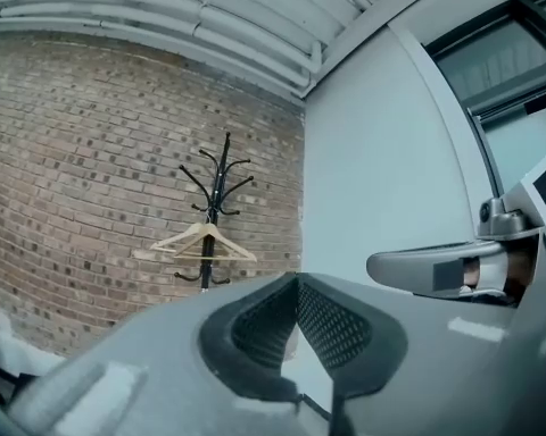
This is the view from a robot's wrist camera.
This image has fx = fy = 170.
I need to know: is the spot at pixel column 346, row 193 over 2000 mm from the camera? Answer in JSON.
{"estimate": false}
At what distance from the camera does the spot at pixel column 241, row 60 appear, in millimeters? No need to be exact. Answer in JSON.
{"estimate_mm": 975}
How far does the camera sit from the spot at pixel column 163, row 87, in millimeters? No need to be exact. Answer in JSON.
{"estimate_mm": 860}
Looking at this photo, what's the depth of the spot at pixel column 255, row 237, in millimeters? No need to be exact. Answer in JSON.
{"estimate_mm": 1109}
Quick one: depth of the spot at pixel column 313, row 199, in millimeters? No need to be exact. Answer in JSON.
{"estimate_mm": 1214}
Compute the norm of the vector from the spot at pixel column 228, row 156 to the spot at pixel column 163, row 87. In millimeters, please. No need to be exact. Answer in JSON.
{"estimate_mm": 672}
